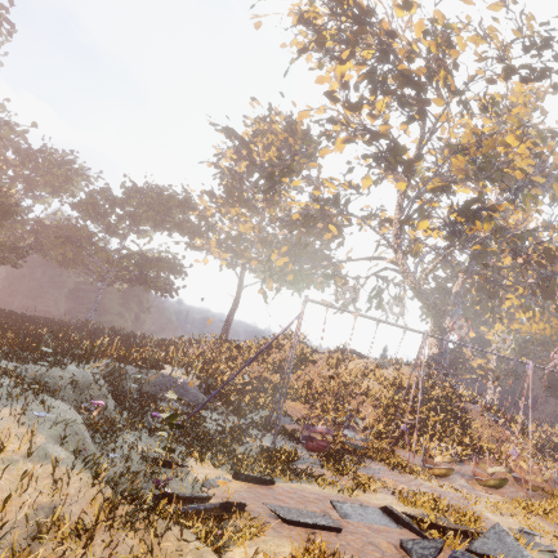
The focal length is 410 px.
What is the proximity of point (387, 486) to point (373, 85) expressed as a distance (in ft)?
64.2

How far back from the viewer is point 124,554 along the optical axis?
542 centimetres

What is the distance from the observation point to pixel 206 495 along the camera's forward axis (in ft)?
26.7

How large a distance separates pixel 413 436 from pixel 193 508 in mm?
17711

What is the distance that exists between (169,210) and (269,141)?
47.4 feet

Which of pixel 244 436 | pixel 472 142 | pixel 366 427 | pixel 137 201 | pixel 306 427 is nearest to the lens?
pixel 244 436

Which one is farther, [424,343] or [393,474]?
[424,343]

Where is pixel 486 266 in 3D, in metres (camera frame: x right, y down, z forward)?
(13.76, -0.81, 25.86)

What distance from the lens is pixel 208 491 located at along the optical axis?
9600 millimetres

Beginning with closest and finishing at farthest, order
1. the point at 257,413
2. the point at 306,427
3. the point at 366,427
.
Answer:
the point at 306,427 < the point at 257,413 < the point at 366,427

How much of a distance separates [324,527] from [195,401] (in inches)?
500

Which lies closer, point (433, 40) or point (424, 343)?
point (424, 343)

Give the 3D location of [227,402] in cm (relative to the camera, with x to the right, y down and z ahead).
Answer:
(-248, 632, 2088)

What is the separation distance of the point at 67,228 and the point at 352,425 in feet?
139

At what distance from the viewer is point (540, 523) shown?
41.6ft

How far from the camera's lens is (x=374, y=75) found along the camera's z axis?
22.3m

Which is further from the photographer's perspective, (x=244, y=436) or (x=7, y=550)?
(x=244, y=436)

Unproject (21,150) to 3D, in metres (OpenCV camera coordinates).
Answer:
(-25.60, -12.76, 46.31)

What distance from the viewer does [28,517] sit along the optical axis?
17.9 ft

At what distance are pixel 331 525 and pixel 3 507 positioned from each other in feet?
21.1

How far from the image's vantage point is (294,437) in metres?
18.6

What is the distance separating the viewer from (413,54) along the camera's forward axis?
2433cm

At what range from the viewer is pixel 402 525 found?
9.92 m
